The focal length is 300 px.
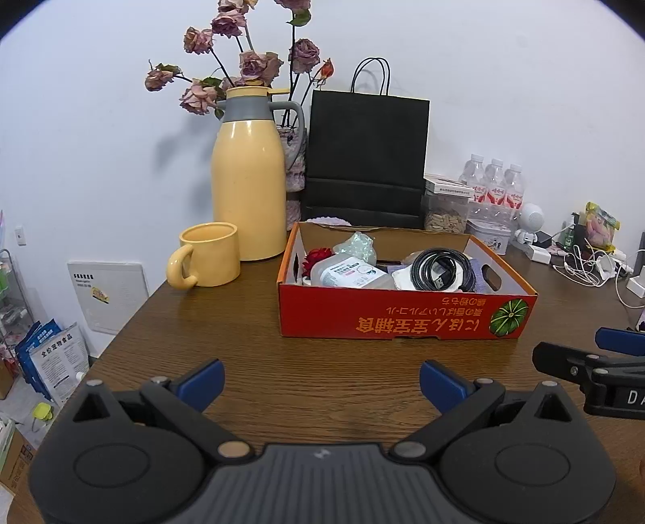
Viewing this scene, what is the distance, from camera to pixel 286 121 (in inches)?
21.57

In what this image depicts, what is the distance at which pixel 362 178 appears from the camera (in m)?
0.604

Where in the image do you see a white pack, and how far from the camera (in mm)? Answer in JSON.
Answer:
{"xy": [347, 273], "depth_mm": 343}

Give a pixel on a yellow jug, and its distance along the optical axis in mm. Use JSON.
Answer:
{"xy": [248, 181], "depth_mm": 458}

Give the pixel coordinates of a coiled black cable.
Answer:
(442, 269)

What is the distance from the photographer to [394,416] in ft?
0.820

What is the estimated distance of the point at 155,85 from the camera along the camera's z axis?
0.442 m

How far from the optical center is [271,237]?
1.707 ft

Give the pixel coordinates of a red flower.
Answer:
(317, 257)

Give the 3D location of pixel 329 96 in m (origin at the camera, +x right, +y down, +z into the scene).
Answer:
(0.013, -0.406, 0.529)

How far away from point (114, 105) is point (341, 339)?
927 mm

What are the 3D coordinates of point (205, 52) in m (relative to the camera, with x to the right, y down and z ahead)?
(-0.241, -0.489, 0.430)

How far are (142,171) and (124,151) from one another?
0.101 m

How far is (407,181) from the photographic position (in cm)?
59.3

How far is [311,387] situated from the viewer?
28.0cm

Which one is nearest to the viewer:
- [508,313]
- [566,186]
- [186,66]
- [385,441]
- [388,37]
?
[385,441]

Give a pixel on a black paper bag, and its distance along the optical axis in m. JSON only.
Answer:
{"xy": [365, 156], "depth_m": 0.583}

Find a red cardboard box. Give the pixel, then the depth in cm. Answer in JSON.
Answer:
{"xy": [403, 319], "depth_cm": 32.6}

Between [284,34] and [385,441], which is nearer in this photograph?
[385,441]

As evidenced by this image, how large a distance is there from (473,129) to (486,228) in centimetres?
27.0

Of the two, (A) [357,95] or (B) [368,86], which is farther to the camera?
(B) [368,86]

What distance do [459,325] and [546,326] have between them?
193 mm

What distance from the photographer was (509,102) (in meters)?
0.558
